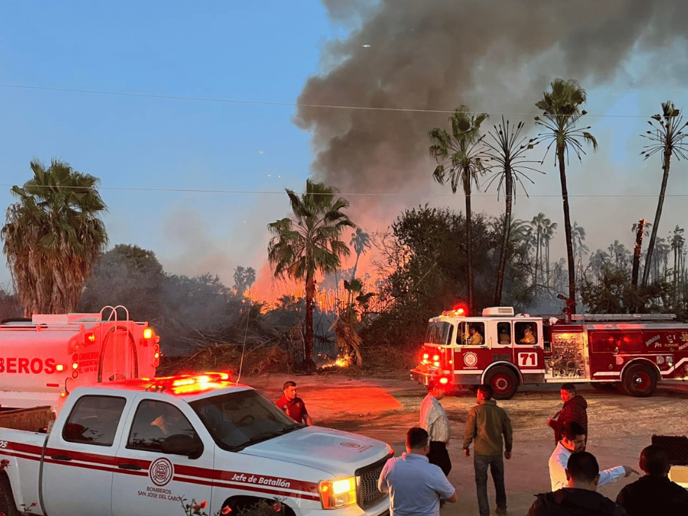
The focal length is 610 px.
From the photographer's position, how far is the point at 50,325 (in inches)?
403

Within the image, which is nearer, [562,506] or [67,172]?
[562,506]

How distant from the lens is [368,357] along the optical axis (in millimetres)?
26967

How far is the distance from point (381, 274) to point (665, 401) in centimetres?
1876

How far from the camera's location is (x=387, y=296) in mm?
30769

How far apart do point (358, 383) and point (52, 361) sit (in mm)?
12982

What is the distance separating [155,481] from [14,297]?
34.2 m

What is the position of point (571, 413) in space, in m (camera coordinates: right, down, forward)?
(2.63, 1.79, 6.99)

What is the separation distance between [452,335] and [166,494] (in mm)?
12360

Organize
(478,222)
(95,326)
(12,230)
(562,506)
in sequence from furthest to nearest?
(478,222), (12,230), (95,326), (562,506)

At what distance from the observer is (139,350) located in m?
11.2

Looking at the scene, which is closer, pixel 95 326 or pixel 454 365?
pixel 95 326

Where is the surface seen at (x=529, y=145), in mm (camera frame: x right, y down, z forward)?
(8917, -5399, 29129)

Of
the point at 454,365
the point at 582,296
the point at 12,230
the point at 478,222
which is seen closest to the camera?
the point at 454,365

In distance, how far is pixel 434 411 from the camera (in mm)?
6822

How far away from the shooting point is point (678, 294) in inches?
1186

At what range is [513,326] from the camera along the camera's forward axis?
16.6 m

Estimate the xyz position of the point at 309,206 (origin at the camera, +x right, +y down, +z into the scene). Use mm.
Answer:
(-1394, -2108, 25135)

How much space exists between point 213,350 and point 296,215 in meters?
6.64

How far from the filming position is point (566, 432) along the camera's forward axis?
15.2ft

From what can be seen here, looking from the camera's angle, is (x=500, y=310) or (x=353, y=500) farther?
(x=500, y=310)

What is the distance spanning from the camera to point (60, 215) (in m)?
20.0

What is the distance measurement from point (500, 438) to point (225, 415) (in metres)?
3.00
